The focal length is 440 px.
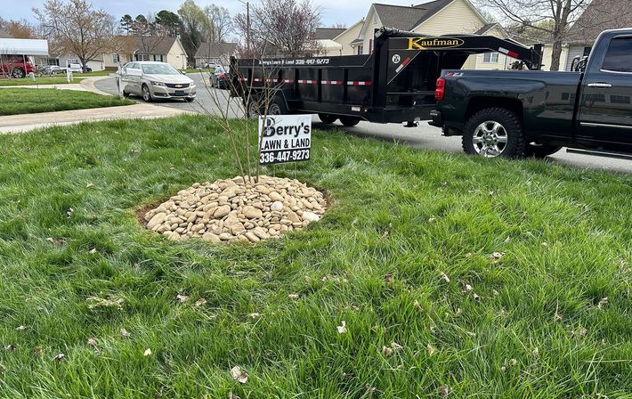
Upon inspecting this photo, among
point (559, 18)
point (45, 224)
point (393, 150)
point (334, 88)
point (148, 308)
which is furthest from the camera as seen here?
point (559, 18)

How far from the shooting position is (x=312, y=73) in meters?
9.35

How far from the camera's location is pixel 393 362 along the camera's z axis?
2.12 meters

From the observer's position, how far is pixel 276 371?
2096mm

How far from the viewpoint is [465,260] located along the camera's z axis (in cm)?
306

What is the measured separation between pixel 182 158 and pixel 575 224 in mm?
5040

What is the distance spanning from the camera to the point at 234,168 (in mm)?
5809

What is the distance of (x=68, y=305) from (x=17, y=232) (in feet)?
5.51

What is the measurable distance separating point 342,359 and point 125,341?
1.16m

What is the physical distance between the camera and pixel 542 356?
2135mm

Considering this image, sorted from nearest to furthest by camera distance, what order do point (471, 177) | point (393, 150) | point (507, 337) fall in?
1. point (507, 337)
2. point (471, 177)
3. point (393, 150)

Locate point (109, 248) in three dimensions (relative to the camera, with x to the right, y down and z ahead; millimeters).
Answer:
(-1679, 394, 3572)

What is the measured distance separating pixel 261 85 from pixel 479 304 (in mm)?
9372

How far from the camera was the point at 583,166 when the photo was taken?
6.61m

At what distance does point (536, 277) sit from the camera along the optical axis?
2812 millimetres

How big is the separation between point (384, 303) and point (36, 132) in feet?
26.9

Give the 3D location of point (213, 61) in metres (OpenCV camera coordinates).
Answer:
(-1.76, -2.37, 7.52)

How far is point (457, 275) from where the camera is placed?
2.92 metres

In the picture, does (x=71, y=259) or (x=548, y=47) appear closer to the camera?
(x=71, y=259)

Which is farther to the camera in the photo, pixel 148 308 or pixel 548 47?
pixel 548 47

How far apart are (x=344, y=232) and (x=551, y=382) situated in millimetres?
2023

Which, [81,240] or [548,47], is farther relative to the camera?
[548,47]

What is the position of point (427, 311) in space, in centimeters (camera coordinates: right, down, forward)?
(64, 64, 251)
